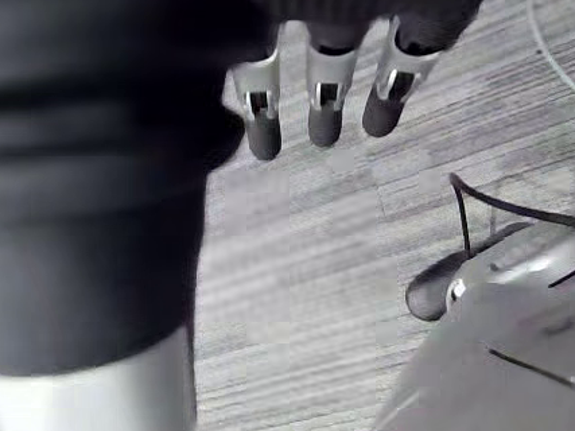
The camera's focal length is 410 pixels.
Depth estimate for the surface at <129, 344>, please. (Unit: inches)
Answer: 3 in
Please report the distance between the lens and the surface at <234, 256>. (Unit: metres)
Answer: 0.65 m
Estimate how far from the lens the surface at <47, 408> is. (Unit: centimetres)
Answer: 9 cm
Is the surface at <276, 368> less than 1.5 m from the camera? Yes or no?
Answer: yes
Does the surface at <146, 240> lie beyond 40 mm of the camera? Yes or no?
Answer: yes
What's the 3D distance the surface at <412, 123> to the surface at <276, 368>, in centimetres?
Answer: 43 cm
